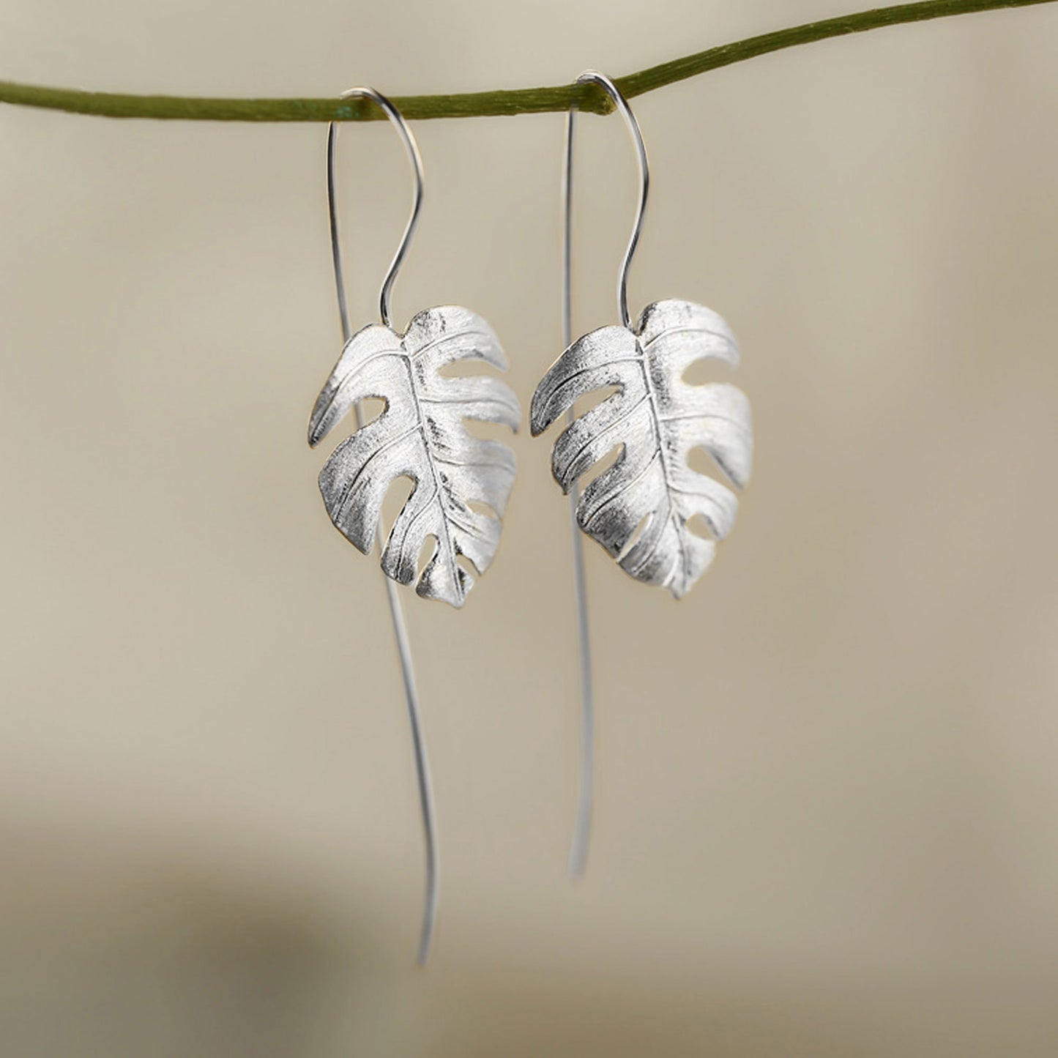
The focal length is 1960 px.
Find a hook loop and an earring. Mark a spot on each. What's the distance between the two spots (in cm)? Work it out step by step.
Hook loop: at (643, 188), depth ≈ 10.3 cm
Earring: at (417, 456), depth ≈ 10.1 cm
Difference across the image ≈ 1.8 cm
Depth difference = 10.3 - 10.1 = 0.2 cm
Total distance = sqrt(difference across the image^2 + depth difference^2) = sqrt(1.8^2 + 0.2^2) = 1.8 cm
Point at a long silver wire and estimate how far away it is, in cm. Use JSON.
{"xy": [359, 418], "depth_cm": 11.0}
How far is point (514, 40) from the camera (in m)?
0.146
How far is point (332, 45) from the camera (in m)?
0.141
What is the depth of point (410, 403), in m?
0.100
